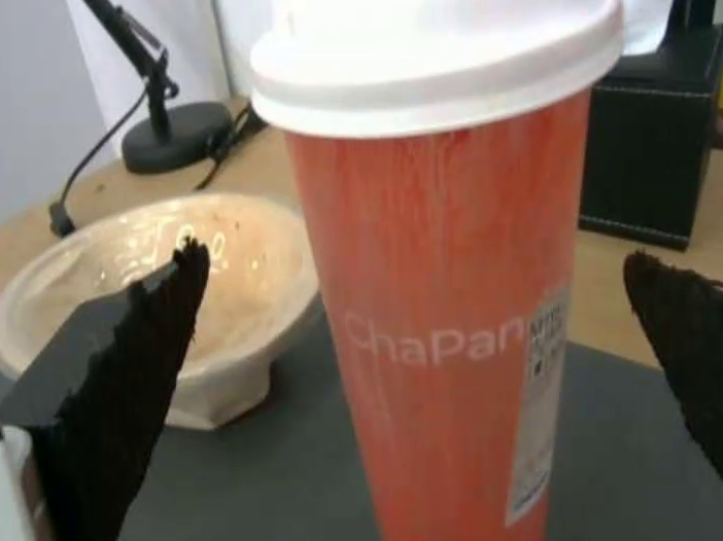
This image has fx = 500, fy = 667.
I'm trying to tell which is farther from the camera, the red cup @ <441, 325> or the spot at pixel <307, 403>. Not visible? Then just say 'absent'.
=> spot at pixel <307, 403>
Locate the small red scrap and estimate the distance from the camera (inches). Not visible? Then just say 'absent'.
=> absent
